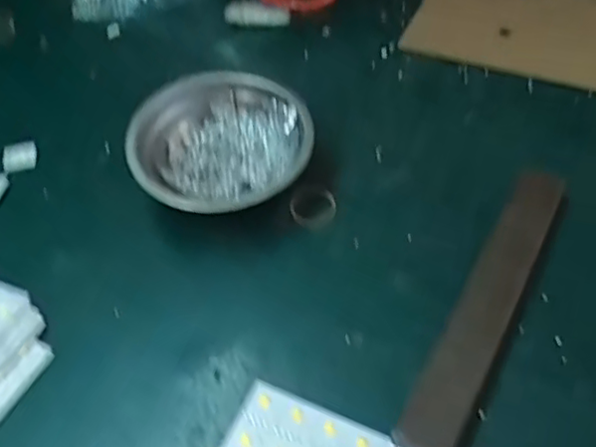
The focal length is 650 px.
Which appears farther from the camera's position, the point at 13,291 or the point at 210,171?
the point at 210,171

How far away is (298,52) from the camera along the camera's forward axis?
57.2 centimetres

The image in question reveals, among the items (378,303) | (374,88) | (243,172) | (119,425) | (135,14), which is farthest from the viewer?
(135,14)

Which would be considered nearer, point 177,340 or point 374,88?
point 177,340

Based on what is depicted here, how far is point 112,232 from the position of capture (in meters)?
0.461

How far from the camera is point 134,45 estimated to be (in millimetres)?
603

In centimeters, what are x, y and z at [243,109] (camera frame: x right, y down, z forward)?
(-4.2, -8.7, 49.5)

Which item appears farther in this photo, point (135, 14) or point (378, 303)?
point (135, 14)

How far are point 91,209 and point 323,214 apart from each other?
171mm

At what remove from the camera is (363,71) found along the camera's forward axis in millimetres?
553

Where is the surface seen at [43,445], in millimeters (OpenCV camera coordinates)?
(-140, 122, 365)

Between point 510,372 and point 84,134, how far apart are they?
368mm

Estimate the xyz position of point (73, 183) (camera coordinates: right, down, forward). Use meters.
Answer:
(-0.171, -0.030, 0.498)

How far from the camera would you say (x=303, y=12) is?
58.8 cm

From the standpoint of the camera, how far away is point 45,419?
37.6 centimetres

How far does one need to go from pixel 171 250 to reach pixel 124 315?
5.6 cm

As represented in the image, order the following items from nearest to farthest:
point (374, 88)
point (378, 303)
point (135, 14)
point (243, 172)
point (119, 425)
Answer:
1. point (119, 425)
2. point (378, 303)
3. point (243, 172)
4. point (374, 88)
5. point (135, 14)

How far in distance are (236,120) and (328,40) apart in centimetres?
13.3

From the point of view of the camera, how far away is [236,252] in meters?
0.438

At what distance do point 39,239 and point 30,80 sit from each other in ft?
0.607

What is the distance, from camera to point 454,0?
670 mm

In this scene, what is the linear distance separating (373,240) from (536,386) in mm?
137

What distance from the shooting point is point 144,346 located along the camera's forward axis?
398 millimetres
